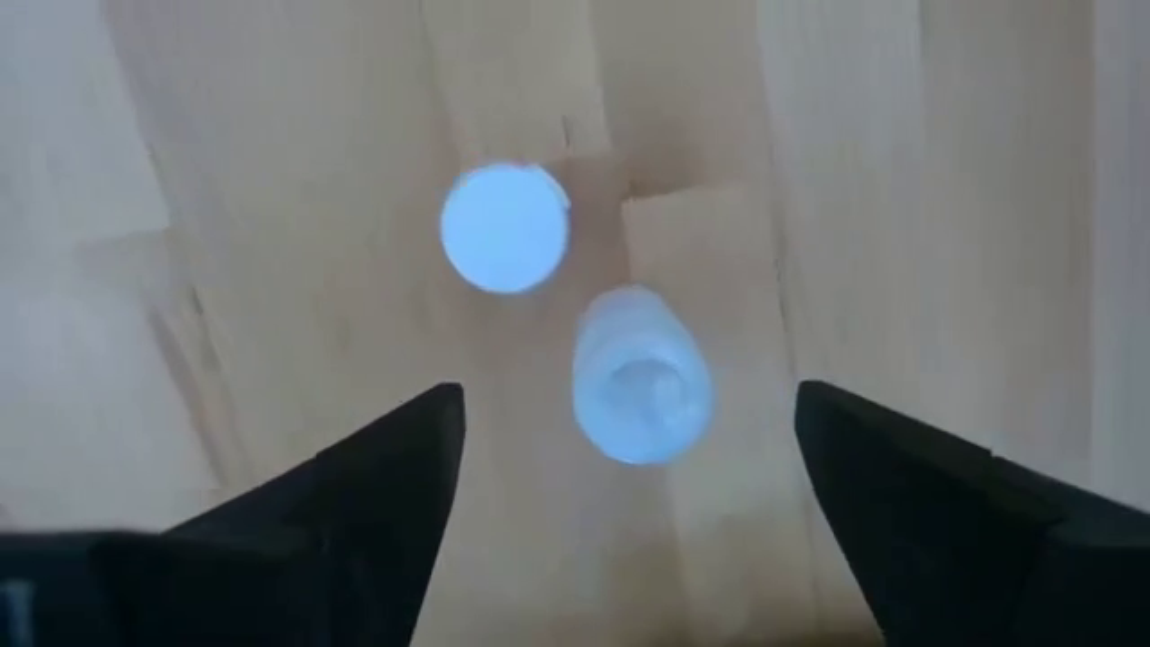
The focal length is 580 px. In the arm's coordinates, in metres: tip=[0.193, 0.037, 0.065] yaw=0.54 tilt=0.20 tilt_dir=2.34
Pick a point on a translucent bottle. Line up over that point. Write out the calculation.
Translucent bottle: at (640, 376)
Where the gripper would land: (625, 390)
Offset right in the image ≈ 0.003 m
Offset up in the image ≈ 0.003 m
Image right, in the arm's axes = (cos(yaw), sin(yaw)) = (cos(0.54), sin(0.54)) = (0.858, 0.514)
Image up, in the arm's axes = (-sin(yaw), cos(yaw)) = (-0.514, 0.858)
Move = offset right · image right + offset up · image up = 0.003 · (0.858, 0.514) + 0.003 · (-0.514, 0.858) = (0.001, 0.004) m
New position = tip + move = (0.193, 0.037) + (0.001, 0.004) = (0.194, 0.041) m
Distance to move = √(0.001² + 0.004²) = 0.004 m
Lined up already (within 0.02 m)? 0.004 < 0.02, so yes
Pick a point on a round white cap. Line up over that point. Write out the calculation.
Round white cap: at (505, 225)
Where the gripper would land: (625, 390)
Offset right in the image ≈ -0.026 m
Offset up in the image ≈ 0.035 m
Image right, in the arm's axes = (cos(yaw), sin(yaw)) = (cos(0.54), sin(0.54)) = (0.858, 0.514)
Image up, in the arm's axes = (-sin(yaw), cos(yaw)) = (-0.514, 0.858)
Move = offset right · image right + offset up · image up = -0.026 · (0.858, 0.514) + 0.035 · (-0.514, 0.858) = (-0.040, 0.017) m
New position = tip + move = (0.193, 0.037) + (-0.040, 0.017) = (0.153, 0.054) m
Distance to move = √((-0.040)² + 0.017²) = 0.043 m
Lined up already (within 0.02 m)? 0.043 ≥ 0.02, so no
